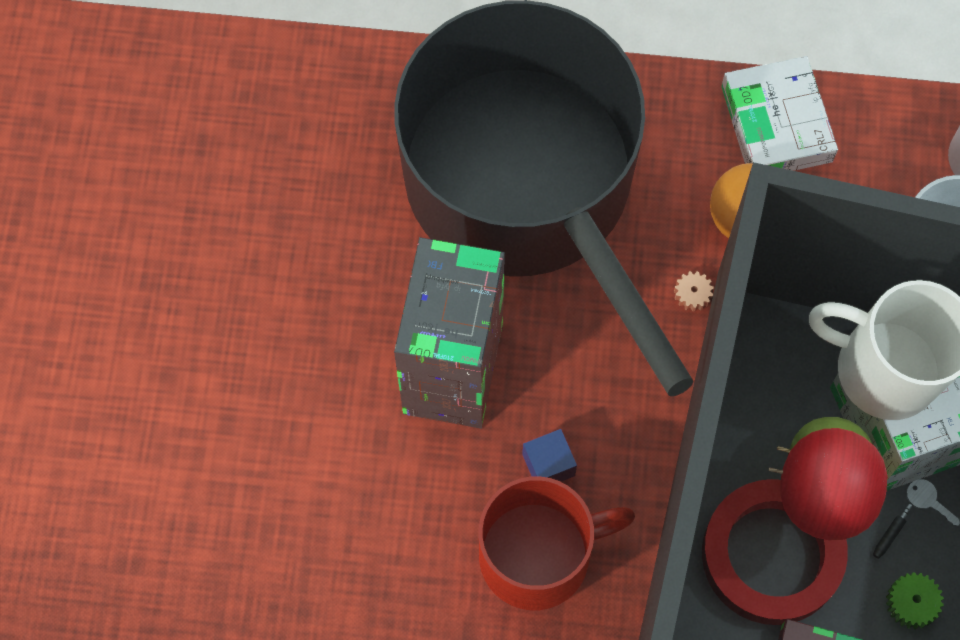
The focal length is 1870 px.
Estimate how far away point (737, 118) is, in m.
1.589
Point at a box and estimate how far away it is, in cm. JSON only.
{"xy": [779, 115], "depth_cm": 158.5}
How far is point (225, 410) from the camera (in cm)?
152.7
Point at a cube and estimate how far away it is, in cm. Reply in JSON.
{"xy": [550, 457], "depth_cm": 147.8}
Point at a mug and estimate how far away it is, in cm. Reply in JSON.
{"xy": [904, 341], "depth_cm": 142.9}
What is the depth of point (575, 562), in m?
1.479
